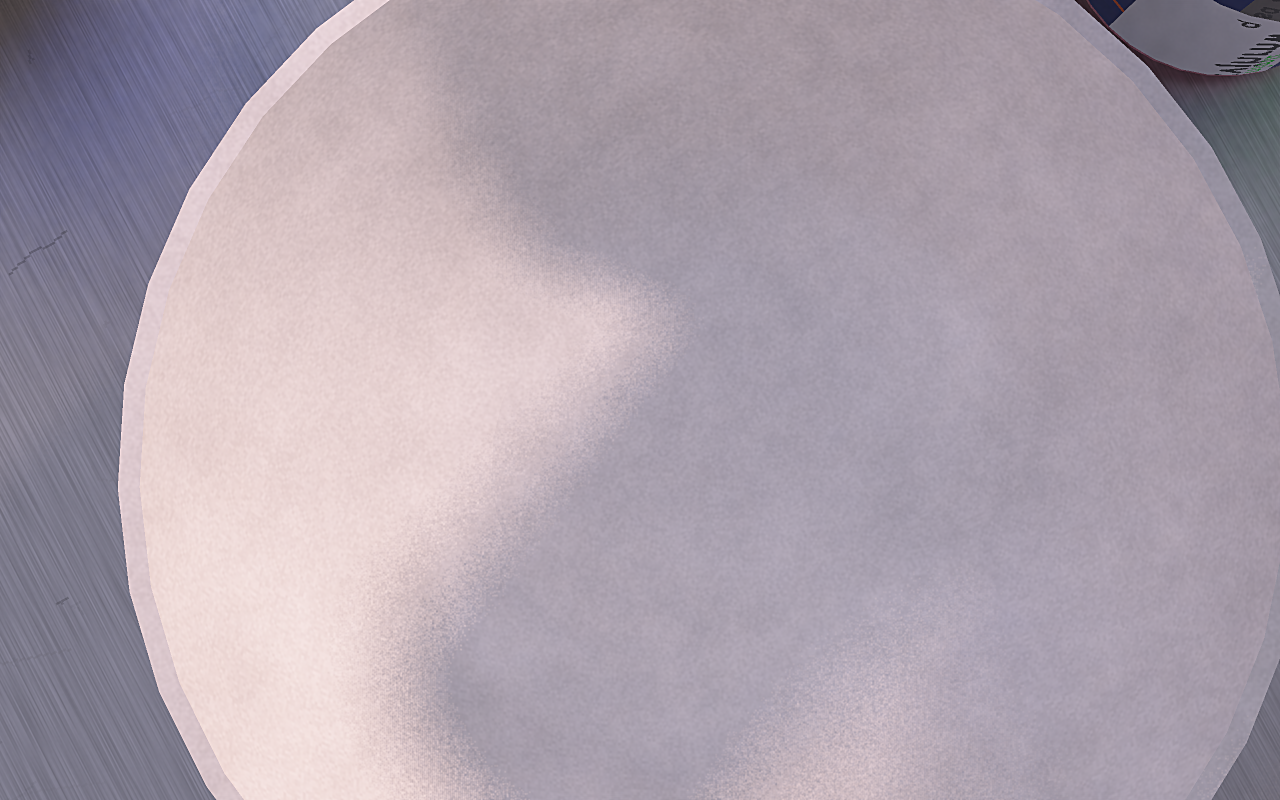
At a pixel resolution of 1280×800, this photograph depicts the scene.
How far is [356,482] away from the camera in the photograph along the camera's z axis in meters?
0.262

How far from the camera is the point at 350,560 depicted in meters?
0.259

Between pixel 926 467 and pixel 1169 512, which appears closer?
pixel 1169 512

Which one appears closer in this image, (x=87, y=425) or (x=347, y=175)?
(x=347, y=175)

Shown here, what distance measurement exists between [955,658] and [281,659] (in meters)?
0.106

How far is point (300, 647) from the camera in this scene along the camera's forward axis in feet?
0.811

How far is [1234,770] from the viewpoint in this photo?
0.897ft

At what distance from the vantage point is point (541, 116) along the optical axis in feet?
0.850

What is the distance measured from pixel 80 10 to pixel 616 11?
0.319 feet

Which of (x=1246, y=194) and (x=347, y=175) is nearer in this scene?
(x=347, y=175)

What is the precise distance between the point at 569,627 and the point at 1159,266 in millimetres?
109

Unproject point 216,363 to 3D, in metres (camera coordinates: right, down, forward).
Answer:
(-0.062, -0.005, 0.239)

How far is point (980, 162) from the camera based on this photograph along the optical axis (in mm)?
255

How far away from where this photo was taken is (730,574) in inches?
10.67

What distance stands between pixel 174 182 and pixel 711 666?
12.1 centimetres

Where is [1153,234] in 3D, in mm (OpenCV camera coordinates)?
(75, -24, 240)

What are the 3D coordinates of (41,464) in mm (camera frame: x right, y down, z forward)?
(-100, 11, 276)

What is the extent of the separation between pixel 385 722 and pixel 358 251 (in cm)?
7.3

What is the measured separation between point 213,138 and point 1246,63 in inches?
6.71

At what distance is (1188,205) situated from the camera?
0.233 m

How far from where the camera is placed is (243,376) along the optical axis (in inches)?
9.62
